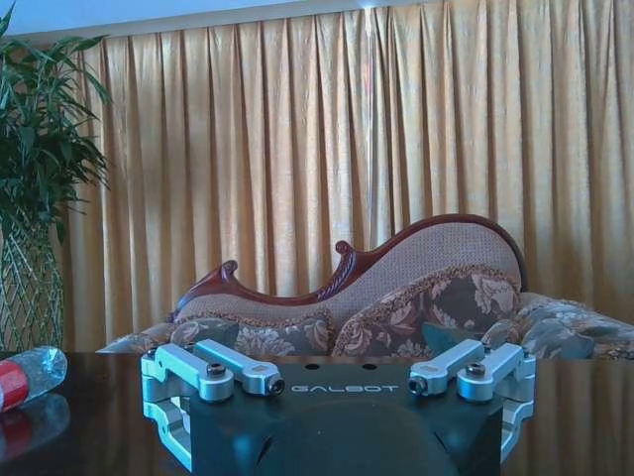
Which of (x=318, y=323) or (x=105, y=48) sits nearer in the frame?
(x=318, y=323)

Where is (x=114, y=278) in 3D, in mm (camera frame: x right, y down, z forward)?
(-1319, 250, 2563)

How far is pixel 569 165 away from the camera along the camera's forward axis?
2219 millimetres

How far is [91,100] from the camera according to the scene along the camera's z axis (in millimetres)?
2557

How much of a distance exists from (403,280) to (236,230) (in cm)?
117.5

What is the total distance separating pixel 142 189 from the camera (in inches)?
100.09

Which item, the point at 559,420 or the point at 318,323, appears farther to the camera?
the point at 318,323

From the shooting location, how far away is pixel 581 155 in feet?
7.173

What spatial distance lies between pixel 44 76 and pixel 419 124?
2025mm

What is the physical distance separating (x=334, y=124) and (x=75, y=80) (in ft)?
5.653

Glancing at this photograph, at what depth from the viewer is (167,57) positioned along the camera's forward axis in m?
2.496

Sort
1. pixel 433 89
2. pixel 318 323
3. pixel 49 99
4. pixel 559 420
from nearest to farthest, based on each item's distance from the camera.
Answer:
pixel 559 420
pixel 318 323
pixel 49 99
pixel 433 89

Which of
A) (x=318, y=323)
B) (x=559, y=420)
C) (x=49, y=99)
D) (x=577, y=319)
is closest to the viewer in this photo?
(x=559, y=420)

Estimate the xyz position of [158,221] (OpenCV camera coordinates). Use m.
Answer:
(-1.010, -0.124, 2.540)

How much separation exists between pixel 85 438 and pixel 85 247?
2.529 meters

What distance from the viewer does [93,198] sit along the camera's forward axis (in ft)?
8.410

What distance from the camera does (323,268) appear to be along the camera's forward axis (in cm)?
239.7

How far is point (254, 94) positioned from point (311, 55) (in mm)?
429

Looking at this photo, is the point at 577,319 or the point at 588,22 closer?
the point at 577,319

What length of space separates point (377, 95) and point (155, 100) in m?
1.434

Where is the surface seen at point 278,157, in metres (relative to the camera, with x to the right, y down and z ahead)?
(-0.211, -0.517, 2.408)

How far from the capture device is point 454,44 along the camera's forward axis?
2.292 metres

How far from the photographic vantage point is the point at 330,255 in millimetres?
2385
